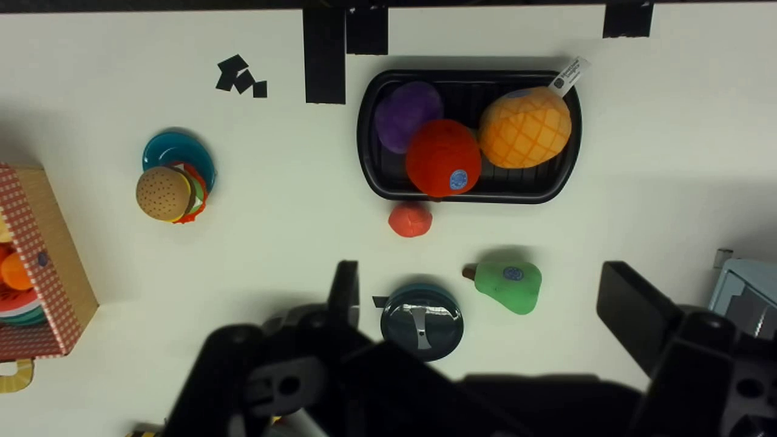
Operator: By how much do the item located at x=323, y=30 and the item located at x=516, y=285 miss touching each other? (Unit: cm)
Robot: about 26 cm
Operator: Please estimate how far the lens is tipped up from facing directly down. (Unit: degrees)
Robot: about 20 deg
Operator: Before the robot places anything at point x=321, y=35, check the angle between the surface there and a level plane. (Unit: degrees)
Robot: about 0 deg
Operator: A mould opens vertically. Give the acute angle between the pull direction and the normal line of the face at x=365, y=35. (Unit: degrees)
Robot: about 1 deg
